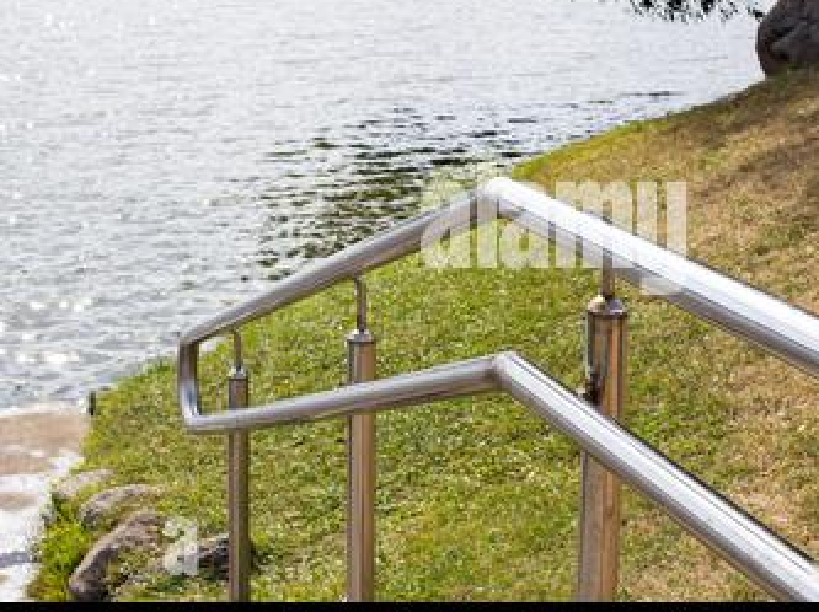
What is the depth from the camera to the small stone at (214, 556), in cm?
746.9
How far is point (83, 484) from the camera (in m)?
9.422
